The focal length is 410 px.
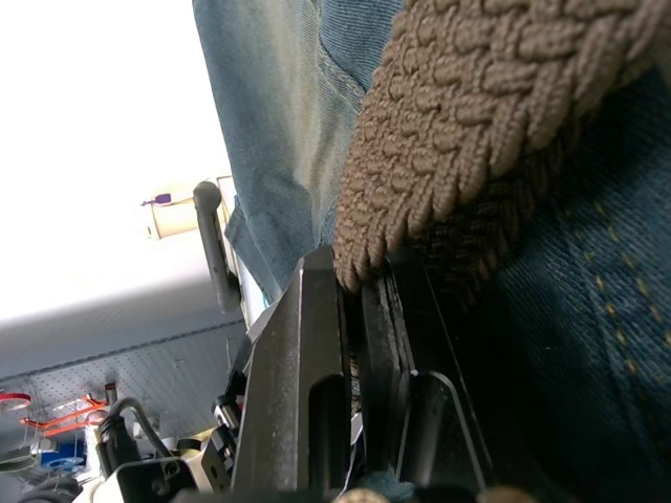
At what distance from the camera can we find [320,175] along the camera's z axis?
0.193 meters

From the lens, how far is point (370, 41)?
11.2cm

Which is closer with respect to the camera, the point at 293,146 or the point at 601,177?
the point at 601,177

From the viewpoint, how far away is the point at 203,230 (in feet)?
2.052

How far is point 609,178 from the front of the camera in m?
0.063

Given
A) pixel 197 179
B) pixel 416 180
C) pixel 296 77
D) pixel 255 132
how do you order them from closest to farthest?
pixel 416 180, pixel 296 77, pixel 255 132, pixel 197 179

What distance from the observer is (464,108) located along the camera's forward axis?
2.30 inches

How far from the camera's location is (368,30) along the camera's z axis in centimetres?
11.1

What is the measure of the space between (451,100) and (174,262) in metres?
0.982

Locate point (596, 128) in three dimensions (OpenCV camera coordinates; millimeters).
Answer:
(43, -18, 64)

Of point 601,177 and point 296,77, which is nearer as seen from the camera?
point 601,177

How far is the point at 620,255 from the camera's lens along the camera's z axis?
6.3 cm

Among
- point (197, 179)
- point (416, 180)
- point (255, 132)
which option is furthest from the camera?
point (197, 179)

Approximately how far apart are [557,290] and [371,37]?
8.1 centimetres

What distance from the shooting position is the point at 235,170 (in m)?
0.272

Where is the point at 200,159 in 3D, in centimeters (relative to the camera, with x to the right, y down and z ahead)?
(-25.0, -16.3, 79.3)

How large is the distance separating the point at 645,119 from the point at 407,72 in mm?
37

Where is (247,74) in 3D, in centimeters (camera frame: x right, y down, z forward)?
(-5.2, -10.8, 26.1)

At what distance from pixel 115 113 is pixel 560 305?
2.495 ft

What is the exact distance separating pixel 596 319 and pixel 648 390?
0.013 meters

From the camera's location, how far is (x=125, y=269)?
36.60 inches

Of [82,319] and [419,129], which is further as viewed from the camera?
[82,319]

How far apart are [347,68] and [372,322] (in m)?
0.092
